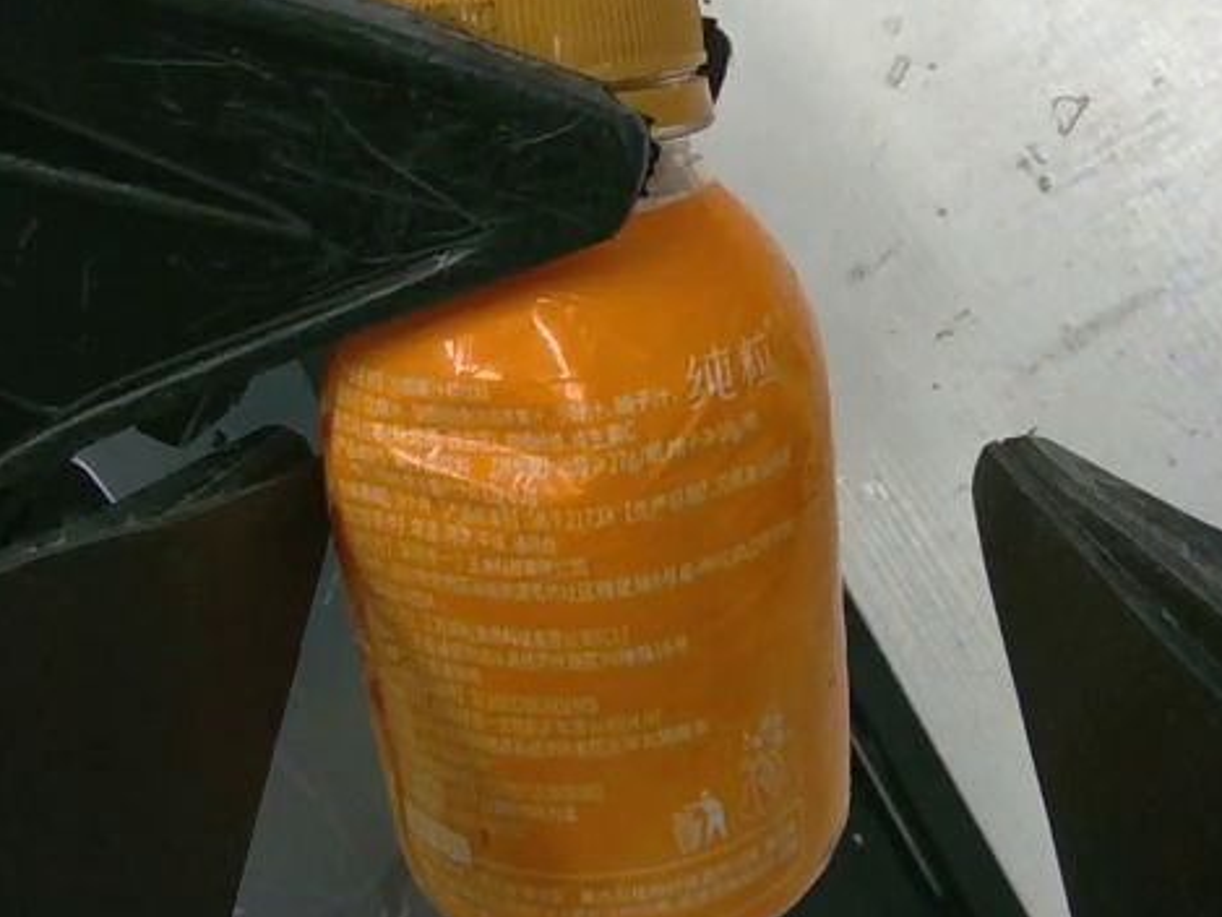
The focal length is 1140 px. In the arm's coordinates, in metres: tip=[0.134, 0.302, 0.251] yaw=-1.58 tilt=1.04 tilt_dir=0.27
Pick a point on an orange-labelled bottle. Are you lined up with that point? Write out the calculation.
Orange-labelled bottle: at (579, 418)
Spot straight below the gripper: (651, 449)
Offset right in the image ≈ 0.008 m (measured parallel to the ground, though from here the point appears left of the landing spot)
Offset up in the image ≈ 0.003 m
Image right, in the arm's axes = (cos(yaw), sin(yaw)) = (cos(-1.58), sin(-1.58)) = (-0.009, -1.000)
Image up, in the arm's axes = (-sin(yaw), cos(yaw)) = (1.000, -0.009)
Move = offset right · image right + offset up · image up = 0.008 · (-0.009, -1.000) + 0.003 · (1.000, -0.009) = (0.003, -0.008) m
Target = tip + move = (0.134, 0.302) + (0.003, -0.008) = (0.137, 0.294) m
Distance to move = √(0.003² + (-0.008)²) = 0.009 m
Lined up (within 0.02 m)? 0.009 < 0.02, so yes
